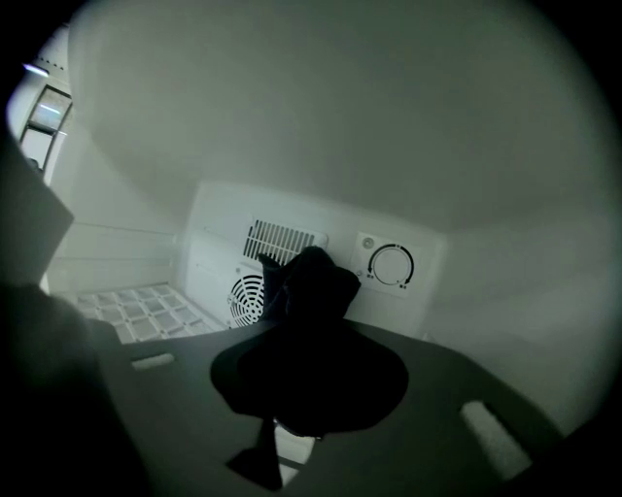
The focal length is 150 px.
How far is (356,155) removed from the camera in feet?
0.226

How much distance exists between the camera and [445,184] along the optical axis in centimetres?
6.0

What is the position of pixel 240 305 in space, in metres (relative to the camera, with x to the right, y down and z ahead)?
(-0.089, 0.072, 0.159)

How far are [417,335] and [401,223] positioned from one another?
0.114 m

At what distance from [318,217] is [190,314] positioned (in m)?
0.209

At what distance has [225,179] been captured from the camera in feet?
0.532

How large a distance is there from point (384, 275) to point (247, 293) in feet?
0.492

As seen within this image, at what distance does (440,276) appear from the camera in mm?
114

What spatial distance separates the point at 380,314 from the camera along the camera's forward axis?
0.133 metres

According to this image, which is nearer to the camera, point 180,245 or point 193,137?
point 193,137

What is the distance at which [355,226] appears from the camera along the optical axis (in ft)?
0.466

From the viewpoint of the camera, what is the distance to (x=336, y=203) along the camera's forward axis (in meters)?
0.140

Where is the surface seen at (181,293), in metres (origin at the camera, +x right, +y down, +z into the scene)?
(-0.215, 0.078, 0.183)

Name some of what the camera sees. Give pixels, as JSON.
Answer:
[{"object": "dark cloth", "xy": [314, 282]}, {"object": "wire shelf", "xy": [146, 312]}]

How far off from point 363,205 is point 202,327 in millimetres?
229

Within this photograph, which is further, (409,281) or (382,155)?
(409,281)

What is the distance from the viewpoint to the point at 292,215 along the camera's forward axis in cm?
15.8

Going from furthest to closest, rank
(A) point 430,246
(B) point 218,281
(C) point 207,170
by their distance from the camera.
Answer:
(B) point 218,281, (C) point 207,170, (A) point 430,246
